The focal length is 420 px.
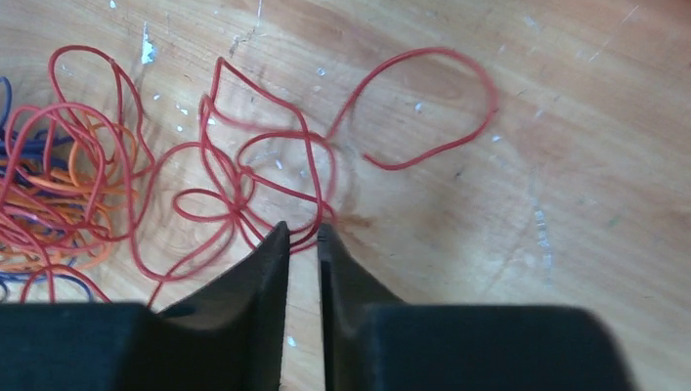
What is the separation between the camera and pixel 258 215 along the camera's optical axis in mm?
175

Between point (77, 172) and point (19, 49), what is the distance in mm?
74

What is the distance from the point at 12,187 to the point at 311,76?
124 mm

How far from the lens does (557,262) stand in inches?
5.93

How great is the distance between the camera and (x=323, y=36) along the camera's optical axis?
0.16 metres

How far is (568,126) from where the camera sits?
0.475ft

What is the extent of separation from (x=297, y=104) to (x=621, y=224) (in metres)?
0.12

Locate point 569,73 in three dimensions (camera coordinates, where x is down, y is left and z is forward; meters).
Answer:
(-0.041, -0.075, 0.143)

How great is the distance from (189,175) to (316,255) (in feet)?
0.22

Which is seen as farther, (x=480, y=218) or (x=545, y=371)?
(x=480, y=218)

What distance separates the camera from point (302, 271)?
173 mm

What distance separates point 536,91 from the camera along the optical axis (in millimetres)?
145

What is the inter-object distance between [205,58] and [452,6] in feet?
0.33

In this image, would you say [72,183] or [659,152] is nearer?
[659,152]

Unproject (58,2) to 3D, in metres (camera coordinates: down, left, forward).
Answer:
(-0.091, 0.136, 0.186)

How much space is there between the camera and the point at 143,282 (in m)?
0.19

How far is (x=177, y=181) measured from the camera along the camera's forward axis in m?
0.18

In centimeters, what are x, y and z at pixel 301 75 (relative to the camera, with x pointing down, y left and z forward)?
(-4.7, 1.7, 16.3)

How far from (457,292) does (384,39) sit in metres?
0.10

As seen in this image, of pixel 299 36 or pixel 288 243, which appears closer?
pixel 288 243

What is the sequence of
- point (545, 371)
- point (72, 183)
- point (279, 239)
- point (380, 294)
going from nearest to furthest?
1. point (545, 371)
2. point (380, 294)
3. point (279, 239)
4. point (72, 183)

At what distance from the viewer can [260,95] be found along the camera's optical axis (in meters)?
0.17

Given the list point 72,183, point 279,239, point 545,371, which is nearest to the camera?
point 545,371
